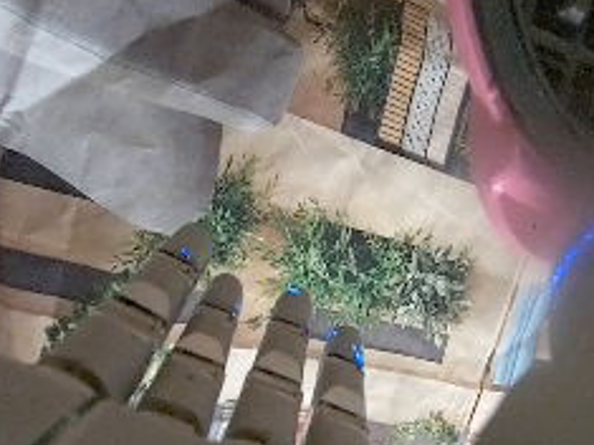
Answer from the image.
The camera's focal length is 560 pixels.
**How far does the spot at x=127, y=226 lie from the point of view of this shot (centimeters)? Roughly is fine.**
48 cm

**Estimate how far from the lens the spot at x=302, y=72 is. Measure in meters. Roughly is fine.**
0.51 m

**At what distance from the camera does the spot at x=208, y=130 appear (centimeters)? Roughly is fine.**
49 cm

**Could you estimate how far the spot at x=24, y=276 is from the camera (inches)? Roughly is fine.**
18 in

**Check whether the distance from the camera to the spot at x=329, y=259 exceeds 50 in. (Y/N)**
N

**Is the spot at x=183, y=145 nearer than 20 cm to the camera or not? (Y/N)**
N

